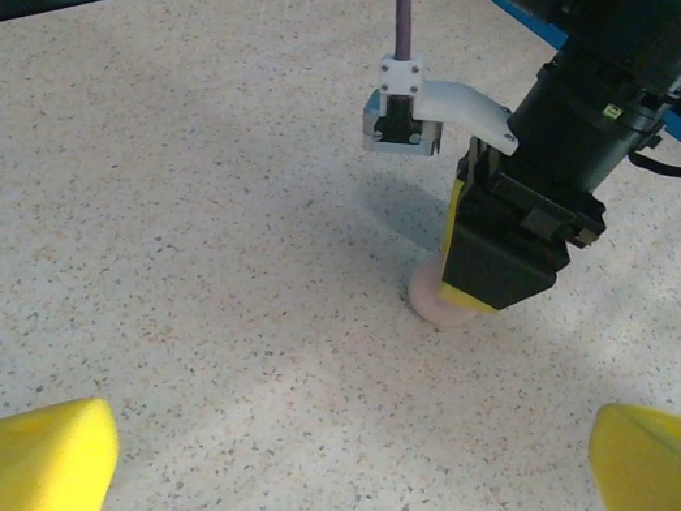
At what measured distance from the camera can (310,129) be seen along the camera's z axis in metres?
0.417

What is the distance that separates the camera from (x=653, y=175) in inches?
18.99

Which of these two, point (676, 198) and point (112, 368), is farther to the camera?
point (676, 198)

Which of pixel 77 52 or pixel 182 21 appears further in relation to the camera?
pixel 182 21

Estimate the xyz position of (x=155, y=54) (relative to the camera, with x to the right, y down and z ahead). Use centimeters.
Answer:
(-15.8, -17.2, 42.8)

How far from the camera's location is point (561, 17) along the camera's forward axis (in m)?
0.226

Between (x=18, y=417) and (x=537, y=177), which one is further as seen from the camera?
(x=537, y=177)

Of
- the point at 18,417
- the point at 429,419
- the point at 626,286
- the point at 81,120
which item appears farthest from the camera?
the point at 626,286

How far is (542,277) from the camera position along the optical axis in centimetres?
25.4

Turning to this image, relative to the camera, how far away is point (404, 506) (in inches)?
10.80

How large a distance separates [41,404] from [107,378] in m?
0.033

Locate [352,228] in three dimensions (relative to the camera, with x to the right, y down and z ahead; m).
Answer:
(0.009, -0.020, 0.369)

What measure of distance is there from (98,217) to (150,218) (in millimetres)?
32

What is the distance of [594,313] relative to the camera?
1.228 ft

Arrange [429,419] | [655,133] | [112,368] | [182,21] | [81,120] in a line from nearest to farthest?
1. [655,133]
2. [112,368]
3. [429,419]
4. [81,120]
5. [182,21]

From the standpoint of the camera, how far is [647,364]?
1.177 ft

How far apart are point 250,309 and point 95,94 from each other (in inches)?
8.60

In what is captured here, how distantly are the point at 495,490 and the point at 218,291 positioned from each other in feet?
0.660

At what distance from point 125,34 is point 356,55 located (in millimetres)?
208

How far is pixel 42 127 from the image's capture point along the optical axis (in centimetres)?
36.0

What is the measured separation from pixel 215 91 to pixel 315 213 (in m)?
0.143

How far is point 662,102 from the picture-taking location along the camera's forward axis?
8.60 inches

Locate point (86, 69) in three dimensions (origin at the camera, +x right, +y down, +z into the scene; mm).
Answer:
(-203, -149, 401)
